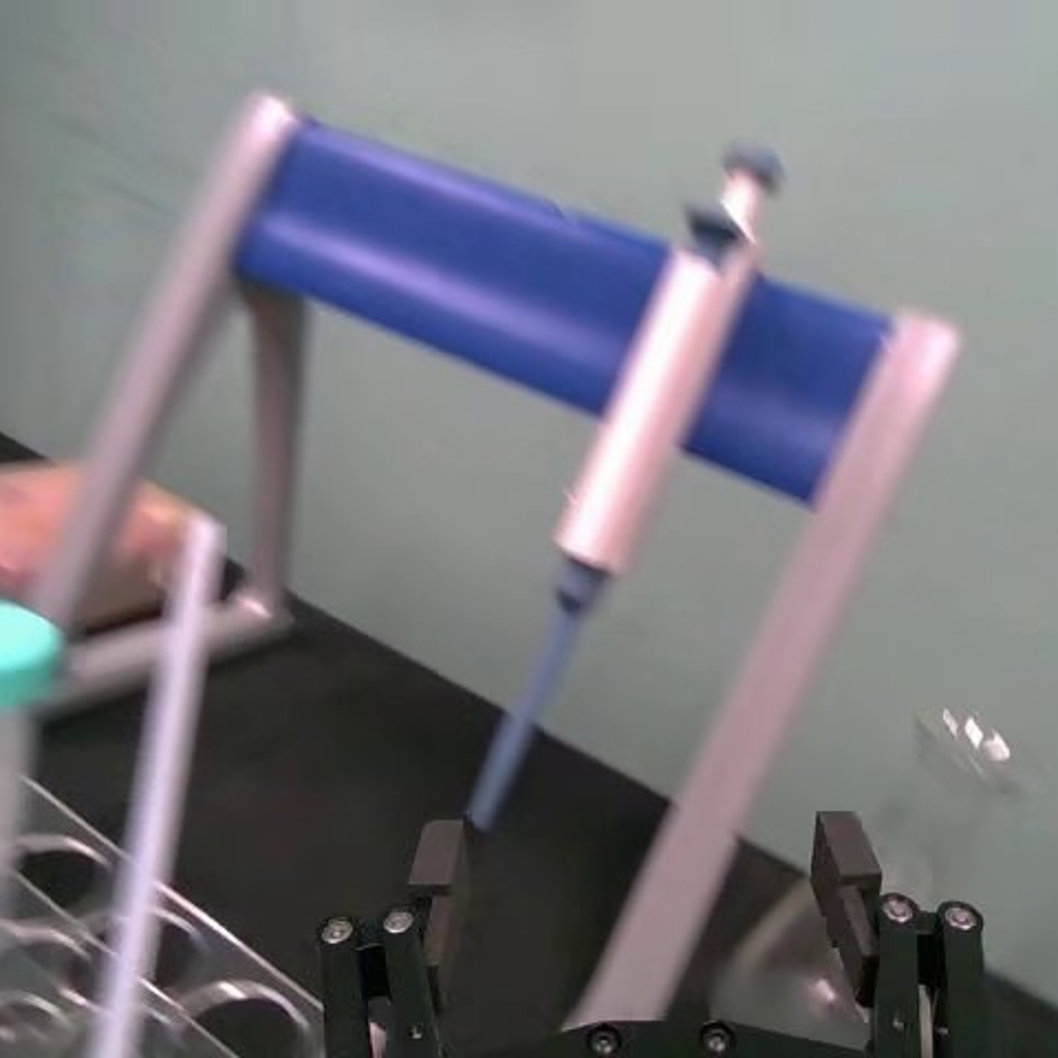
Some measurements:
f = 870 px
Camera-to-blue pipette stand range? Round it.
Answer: 29 cm.
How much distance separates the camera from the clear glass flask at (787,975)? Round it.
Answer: 30 cm.
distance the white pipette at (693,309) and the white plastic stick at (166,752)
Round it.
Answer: 19 cm.
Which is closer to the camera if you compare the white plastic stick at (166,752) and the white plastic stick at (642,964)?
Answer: The white plastic stick at (166,752).
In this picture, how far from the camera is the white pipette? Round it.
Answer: 27 cm.
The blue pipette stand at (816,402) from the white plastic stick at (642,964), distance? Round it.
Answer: 20 cm.
